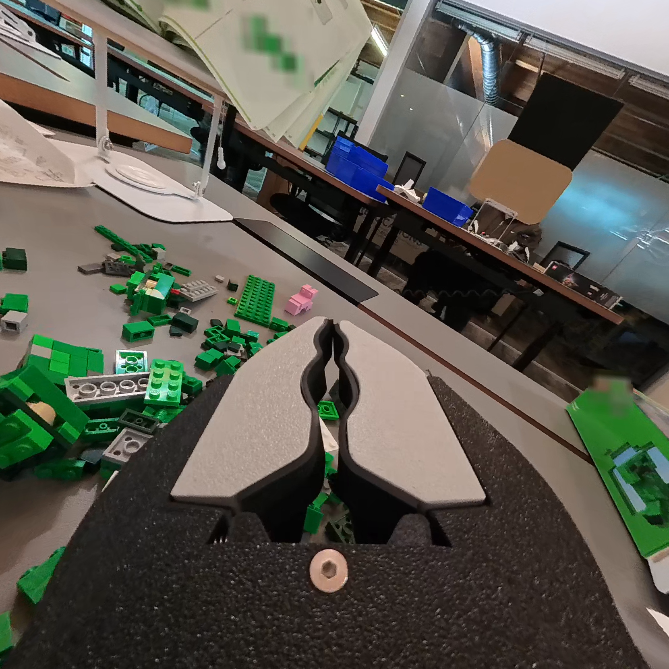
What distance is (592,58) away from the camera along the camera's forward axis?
2.86 m

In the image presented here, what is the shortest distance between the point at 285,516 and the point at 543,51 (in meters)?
4.34

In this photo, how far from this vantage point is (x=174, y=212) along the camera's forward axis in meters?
0.43

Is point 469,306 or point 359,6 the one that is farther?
point 469,306

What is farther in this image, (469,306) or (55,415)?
(469,306)

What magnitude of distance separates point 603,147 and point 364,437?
13.448ft

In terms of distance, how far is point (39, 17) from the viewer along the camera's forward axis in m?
3.03

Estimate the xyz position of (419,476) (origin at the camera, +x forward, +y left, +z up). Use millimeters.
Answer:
(67, -18, -30)

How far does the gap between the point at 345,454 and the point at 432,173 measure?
160.78 inches

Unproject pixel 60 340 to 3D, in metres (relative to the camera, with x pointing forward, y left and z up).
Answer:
(0.189, 0.161, -0.004)

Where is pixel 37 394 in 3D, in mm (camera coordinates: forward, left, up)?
(122, 114, -24)

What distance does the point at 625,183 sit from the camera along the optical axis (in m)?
2.93

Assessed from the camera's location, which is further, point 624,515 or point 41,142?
point 41,142

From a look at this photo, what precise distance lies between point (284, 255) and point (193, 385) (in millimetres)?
357

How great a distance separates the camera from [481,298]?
1573mm

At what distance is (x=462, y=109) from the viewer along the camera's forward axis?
334.5 cm

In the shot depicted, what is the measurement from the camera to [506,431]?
34.5 centimetres

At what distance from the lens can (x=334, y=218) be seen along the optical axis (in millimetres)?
2338

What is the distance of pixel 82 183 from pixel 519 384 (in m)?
0.62

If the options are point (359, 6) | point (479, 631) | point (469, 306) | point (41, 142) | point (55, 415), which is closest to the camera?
point (479, 631)

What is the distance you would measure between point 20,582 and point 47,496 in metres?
0.03

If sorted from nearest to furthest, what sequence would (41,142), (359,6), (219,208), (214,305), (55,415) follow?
(55,415), (214,305), (41,142), (359,6), (219,208)

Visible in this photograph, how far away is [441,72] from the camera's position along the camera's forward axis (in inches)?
133.50
